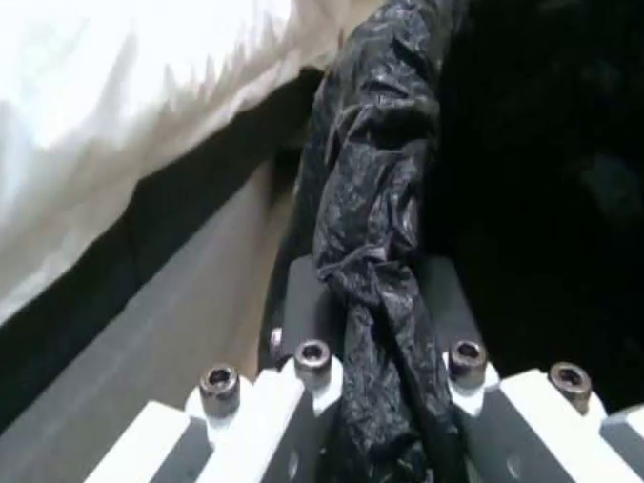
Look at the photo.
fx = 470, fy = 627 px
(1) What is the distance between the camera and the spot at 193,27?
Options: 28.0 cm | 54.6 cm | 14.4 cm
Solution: 54.6 cm
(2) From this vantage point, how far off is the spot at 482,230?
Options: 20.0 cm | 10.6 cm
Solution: 20.0 cm
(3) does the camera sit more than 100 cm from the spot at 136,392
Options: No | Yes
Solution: No
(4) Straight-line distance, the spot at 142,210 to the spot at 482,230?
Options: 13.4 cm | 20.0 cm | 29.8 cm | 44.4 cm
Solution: 44.4 cm
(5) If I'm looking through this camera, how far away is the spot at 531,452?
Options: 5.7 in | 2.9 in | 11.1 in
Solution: 2.9 in
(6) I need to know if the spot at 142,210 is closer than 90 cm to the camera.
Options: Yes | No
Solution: Yes
